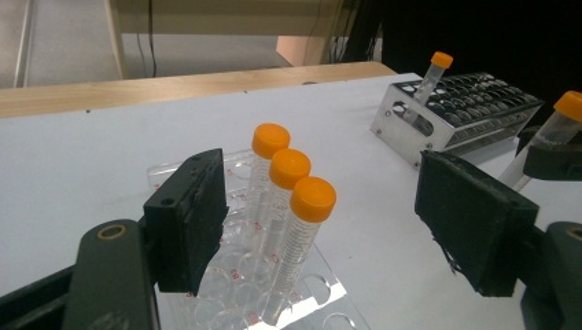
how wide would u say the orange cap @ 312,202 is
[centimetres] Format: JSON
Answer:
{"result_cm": 1.9}
